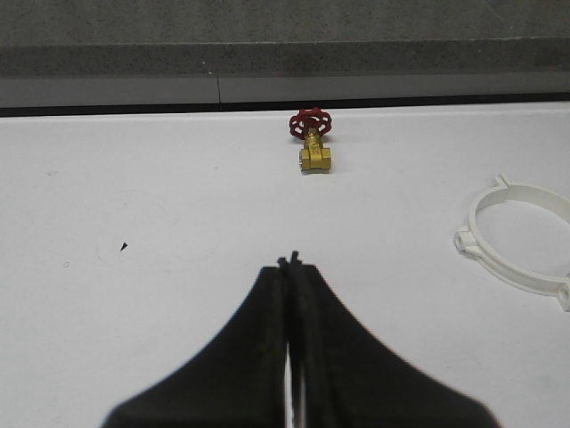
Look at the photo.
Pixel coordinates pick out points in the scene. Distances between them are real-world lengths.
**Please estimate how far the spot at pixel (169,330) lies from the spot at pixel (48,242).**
16.2 cm

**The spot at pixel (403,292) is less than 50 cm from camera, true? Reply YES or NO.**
YES

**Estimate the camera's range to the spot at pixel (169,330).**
35.9 cm

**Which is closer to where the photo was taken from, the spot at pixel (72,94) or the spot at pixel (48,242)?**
the spot at pixel (48,242)

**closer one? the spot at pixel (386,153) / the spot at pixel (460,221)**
the spot at pixel (460,221)

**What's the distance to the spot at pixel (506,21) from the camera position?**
56.4 cm

